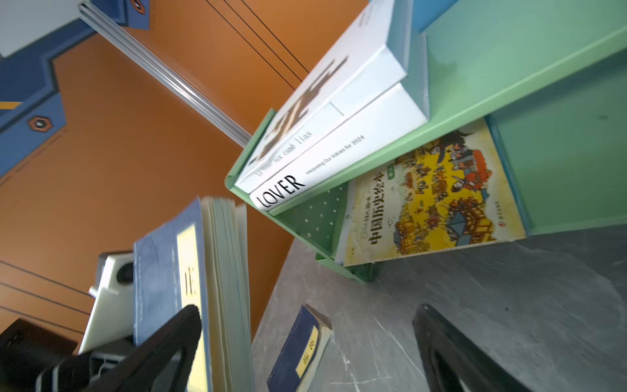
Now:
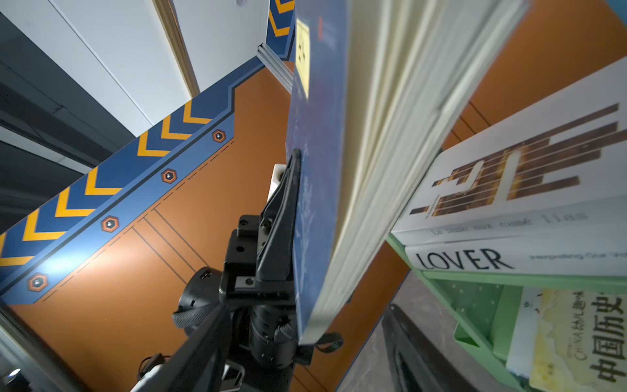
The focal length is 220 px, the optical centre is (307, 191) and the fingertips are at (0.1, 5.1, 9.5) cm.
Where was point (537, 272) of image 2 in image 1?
[315, 182]
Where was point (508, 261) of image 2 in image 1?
[299, 181]
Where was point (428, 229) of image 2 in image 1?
[254, 173]
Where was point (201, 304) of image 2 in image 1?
out of view
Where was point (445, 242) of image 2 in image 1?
[267, 180]
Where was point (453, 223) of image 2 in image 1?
[264, 162]
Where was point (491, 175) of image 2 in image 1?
[286, 121]
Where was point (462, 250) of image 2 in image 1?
[276, 183]
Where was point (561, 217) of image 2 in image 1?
[302, 137]
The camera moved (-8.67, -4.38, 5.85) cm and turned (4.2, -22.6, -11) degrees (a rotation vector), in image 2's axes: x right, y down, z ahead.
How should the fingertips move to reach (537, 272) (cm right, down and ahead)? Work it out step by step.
Match in image 1: (315, 182)
Lens distortion: small
Without the rotation = (315, 182) rotated by (-4.2, 22.6, 11) degrees = (408, 209)
Parallax in x = 408 − 537 = -129 px
Pixels from centre = 408 − 307 = 101 px
Depth = (focal length × move right − pixels from centre × move ahead) ÷ parallax = (220 × (-8.67) − 101 × 5.85) ÷ (-129) = (-1907.4 − 590.85) ÷ (-129) = -2498.25 ÷ (-129) = 19.4 cm
Right of the camera ≈ 20.4 cm
Down from the camera ≈ 6.7 cm
Offset = (right, down, depth) − fingertips = (20.4, 6.7, 19.4) − (0.1, 5.1, 9.5) = (20.3, 1.6, 9.9) cm
Between the fingers? no
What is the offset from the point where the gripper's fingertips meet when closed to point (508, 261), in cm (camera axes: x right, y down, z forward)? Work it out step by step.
Match in image 1: (299, 181)
Lens distortion: small
Without the rotation = (299, 181) rotated by (-4.2, 22.6, 11) degrees = (389, 204)
Parallax in x = 389 − 508 = -119 px
Pixels from centre = 389 − 307 = 82 px
Depth = (focal length × move right − pixels from centre × move ahead) ÷ parallax = (220 × (-8.67) − 82 × 5.85) ÷ (-119) = (-1907.4 − 479.7) ÷ (-119) = -2387.1 ÷ (-119) = 20.1 cm
Right of the camera ≈ 18.5 cm
Down from the camera ≈ 6.0 cm
Offset = (right, down, depth) − fingertips = (18.5, 6.0, 20.1) − (0.1, 5.1, 9.5) = (18.4, 0.9, 10.6) cm
Between the fingers? no
